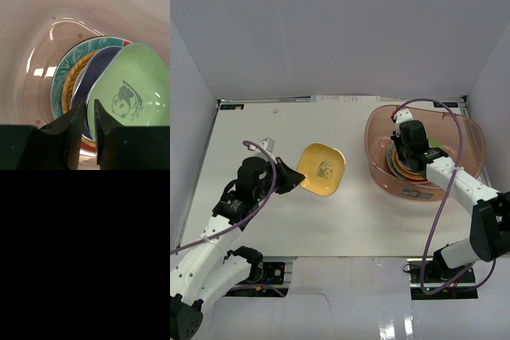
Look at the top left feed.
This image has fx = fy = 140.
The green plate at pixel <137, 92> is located 3 in from the end effector's fingertips.
